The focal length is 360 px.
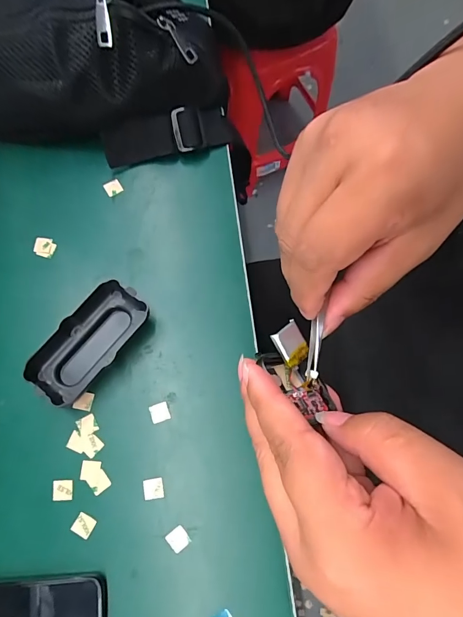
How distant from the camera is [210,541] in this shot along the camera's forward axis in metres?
0.262

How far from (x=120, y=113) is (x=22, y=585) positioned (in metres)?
0.411

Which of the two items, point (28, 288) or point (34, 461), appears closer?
point (34, 461)

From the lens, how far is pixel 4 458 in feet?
0.904

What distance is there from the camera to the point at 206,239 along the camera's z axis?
0.366 metres

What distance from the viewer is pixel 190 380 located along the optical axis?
1.008 ft

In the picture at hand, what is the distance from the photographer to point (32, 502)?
26.5cm

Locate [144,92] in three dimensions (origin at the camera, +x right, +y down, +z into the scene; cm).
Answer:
(-8.2, -19.6, 35.6)

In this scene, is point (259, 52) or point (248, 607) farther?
point (259, 52)

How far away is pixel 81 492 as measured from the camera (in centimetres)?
27.1

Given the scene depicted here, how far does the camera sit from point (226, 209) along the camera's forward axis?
0.378 m

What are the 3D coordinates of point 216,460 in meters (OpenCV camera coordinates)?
(-0.013, 0.127, 0.285)

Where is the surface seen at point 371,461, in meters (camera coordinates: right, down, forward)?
(0.057, 0.063, 0.143)

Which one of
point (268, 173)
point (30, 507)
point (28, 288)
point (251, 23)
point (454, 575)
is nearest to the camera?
point (454, 575)

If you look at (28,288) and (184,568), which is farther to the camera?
(28,288)

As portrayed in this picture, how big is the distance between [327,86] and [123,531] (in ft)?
3.926

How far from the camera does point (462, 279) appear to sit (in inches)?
9.83

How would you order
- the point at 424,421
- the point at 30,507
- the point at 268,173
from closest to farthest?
the point at 424,421 < the point at 30,507 < the point at 268,173

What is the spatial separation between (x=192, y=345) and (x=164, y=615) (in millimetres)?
213

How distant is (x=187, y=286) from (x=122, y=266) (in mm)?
64

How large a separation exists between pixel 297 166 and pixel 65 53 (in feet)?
0.890

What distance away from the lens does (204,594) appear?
0.822 feet

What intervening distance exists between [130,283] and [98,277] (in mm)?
32
